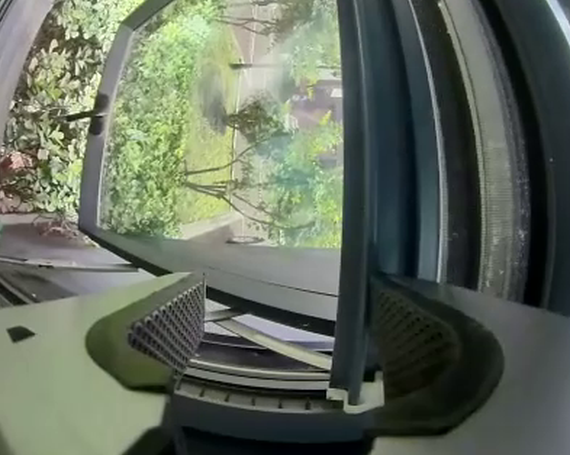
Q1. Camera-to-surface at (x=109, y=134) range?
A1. 49.7 centimeters

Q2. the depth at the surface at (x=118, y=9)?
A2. 42.9 centimeters

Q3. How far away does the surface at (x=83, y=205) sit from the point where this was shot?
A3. 48.0 centimeters

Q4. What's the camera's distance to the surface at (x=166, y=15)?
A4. 38.3 centimeters

